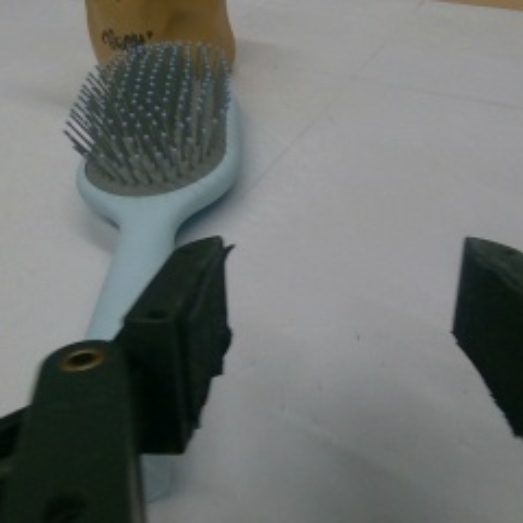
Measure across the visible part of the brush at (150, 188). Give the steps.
Actual size ≈ 6.2 cm
Edge pixels: (81, 196), (233, 180)
Size in the image = √((233 − 81)² + (196 − 180)²) = 153 px
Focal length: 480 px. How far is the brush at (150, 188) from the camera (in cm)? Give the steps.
Depth = focal length × actual size / size in the image = 480 × 6.2 / 153 = 19.5 cm
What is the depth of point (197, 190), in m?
0.19
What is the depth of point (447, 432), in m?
0.14
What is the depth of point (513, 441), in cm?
13.3
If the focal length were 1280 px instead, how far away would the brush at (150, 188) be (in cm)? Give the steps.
Depth = focal length × actual size / size in the image = 1280 × 6.2 / 153 = 51.9 cm
